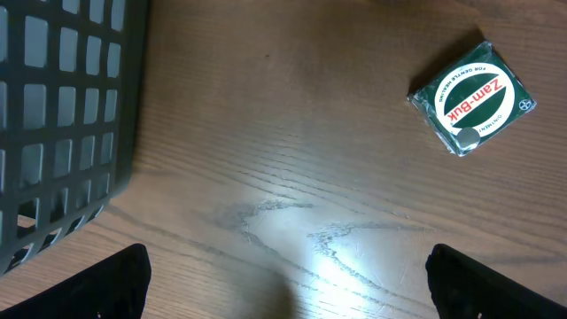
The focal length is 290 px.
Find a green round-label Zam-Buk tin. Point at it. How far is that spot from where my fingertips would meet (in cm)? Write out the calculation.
Where the fingertips would meet: at (282, 261), depth ≈ 9.5 cm
Green round-label Zam-Buk tin: at (475, 98), depth ≈ 21.5 cm
Forward = object depth - fingertip depth = 21.5 - 9.5 = 12.0 cm
Right of the fingertips ≈ 14.4 cm
Down from the fingertips ≈ -8.0 cm
Straight-line distance = √(forward² + right² + down²) = √(12.0² + 14.4² + (-8.0)²) = 20.4 cm
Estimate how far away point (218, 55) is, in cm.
26.8
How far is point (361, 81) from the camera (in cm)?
25.1
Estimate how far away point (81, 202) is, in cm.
22.4
